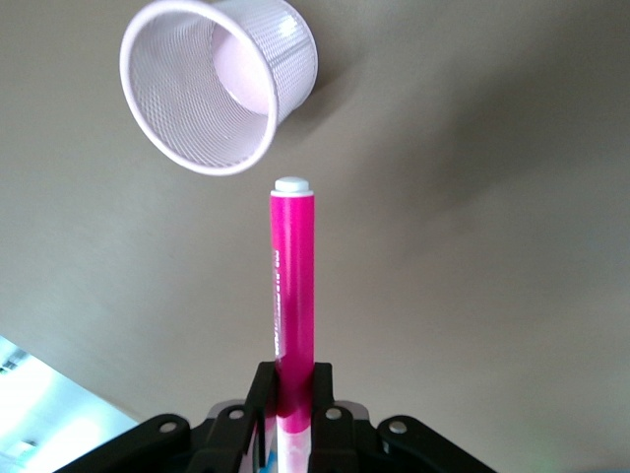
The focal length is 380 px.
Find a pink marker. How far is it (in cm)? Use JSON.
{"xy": [291, 202], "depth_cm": 12.4}
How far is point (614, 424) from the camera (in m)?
0.379
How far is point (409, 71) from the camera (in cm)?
25.1
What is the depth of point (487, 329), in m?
0.354
